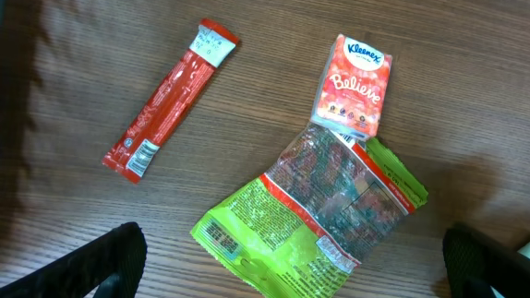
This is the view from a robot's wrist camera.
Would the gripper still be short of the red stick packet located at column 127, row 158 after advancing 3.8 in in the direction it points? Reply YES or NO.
YES
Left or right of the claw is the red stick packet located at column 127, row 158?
For the red stick packet located at column 127, row 158, it's left.
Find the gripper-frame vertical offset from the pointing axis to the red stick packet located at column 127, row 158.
The up/down move of the end effector in its own frame that lines it up with the red stick packet located at column 127, row 158 is 2.3 in down.
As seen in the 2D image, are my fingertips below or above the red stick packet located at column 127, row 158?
In the 2D image, the fingertips are below the red stick packet located at column 127, row 158.
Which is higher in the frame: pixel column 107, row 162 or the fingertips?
In the frame, pixel column 107, row 162 appears higher than the fingertips.
